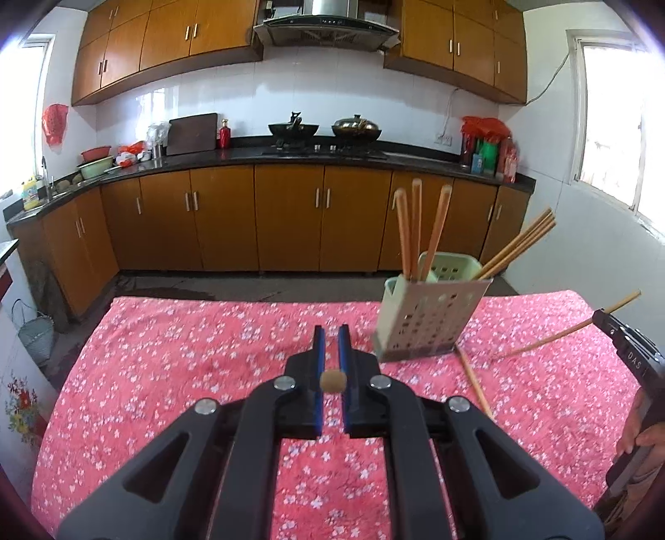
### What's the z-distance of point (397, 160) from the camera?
1.41 metres.

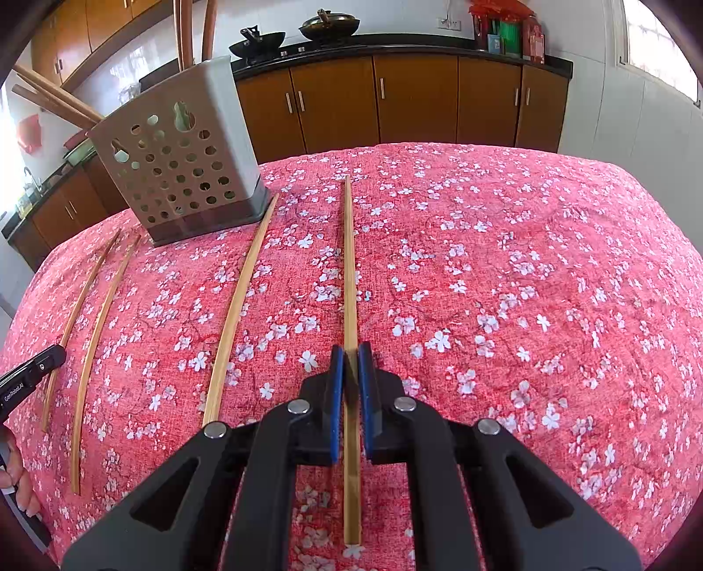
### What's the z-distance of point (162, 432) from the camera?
0.11 metres.

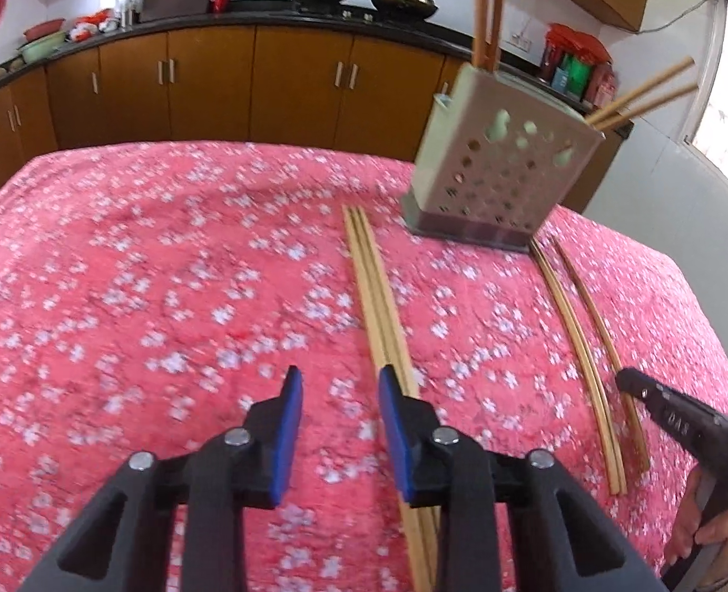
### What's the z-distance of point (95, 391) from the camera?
0.12 metres.

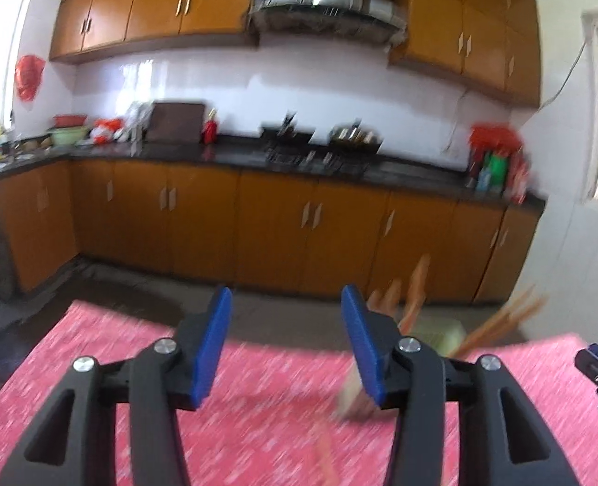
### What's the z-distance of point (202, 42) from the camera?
1.40 metres.

